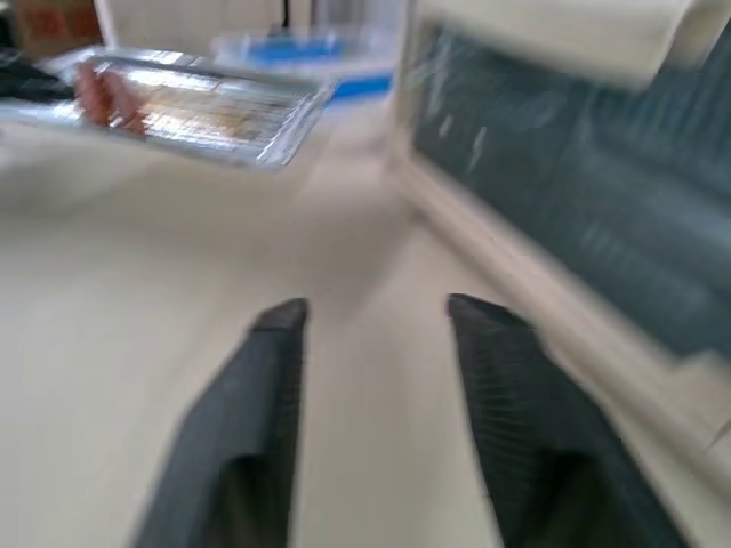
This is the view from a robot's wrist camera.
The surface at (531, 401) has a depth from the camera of 0.06 meters.
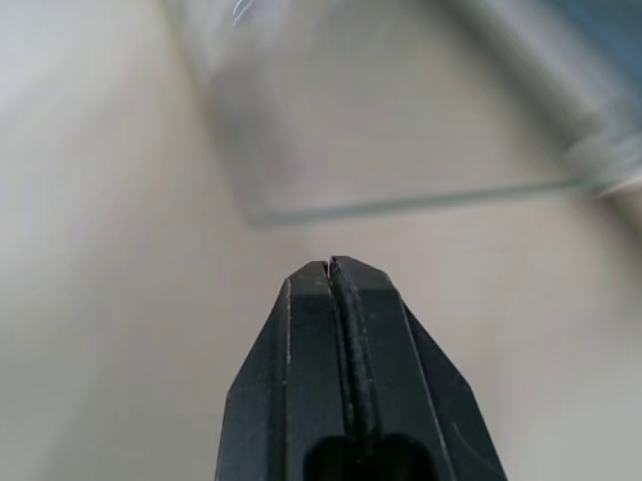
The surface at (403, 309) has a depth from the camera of 0.07 meters.
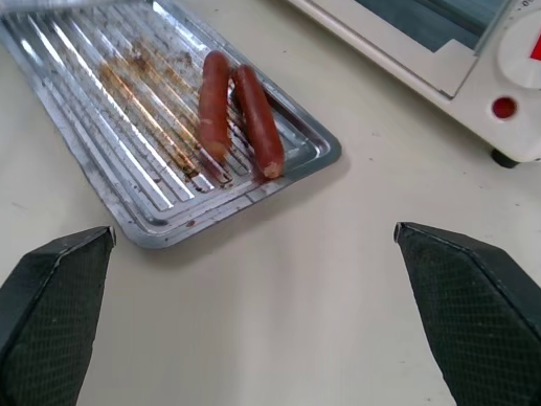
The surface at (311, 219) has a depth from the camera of 0.24 meters.
